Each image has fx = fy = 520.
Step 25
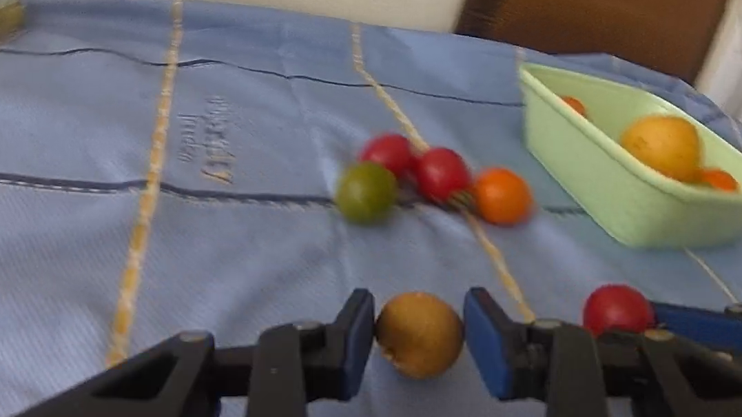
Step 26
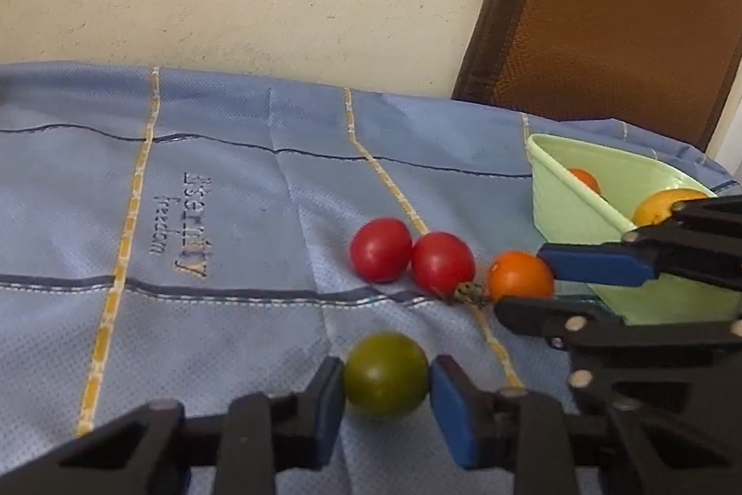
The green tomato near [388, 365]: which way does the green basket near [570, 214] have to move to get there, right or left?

left

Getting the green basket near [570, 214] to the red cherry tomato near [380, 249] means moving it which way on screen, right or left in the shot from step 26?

left

